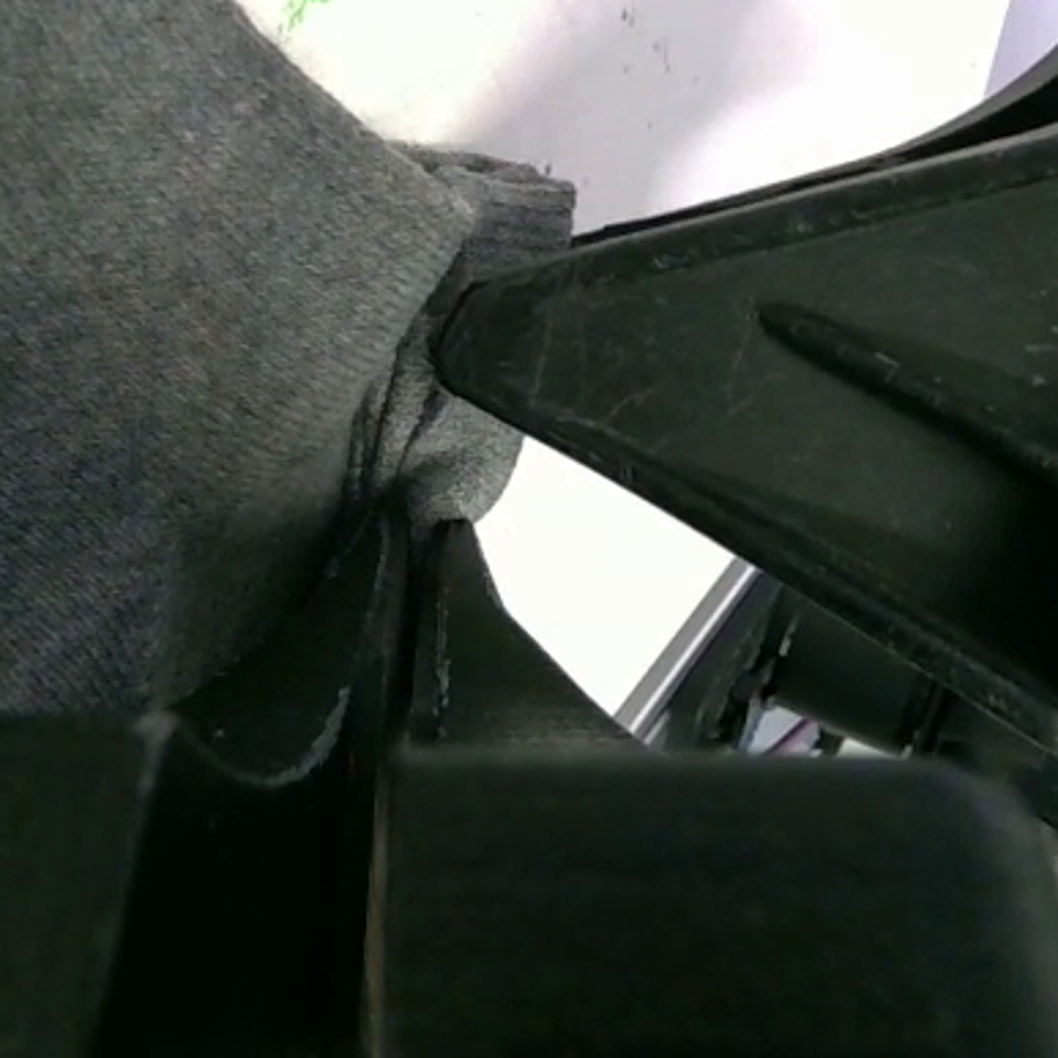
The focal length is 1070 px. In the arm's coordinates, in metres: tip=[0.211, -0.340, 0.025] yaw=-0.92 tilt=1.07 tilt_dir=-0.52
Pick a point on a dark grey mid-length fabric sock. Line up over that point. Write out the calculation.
Dark grey mid-length fabric sock: pixel (20, 304)
Spot straight below the gripper: (387, 520)
Offset right in the image ≈ -0.046 m
Offset up in the image ≈ 0.052 m
Image right, in the arm's axes = (cos(yaw), sin(yaw)) = (cos(-0.92), sin(-0.92)) = (0.606, -0.796)
Image up, in the arm's axes = (-sin(yaw), cos(yaw)) = (0.796, 0.606)
Move = offset right × image right + offset up × image up = -0.046 × (0.606, -0.796) + 0.052 × (0.796, 0.606) = (0.014, 0.068) m
Goal = tip + move = (0.211, -0.340) + (0.014, 0.068) = (0.225, -0.272) m
Distance to move = √(0.014² + 0.068²) = 0.069 m
Lined up before the move (within 0.02 m)? 0.069 ≥ 0.02, so no
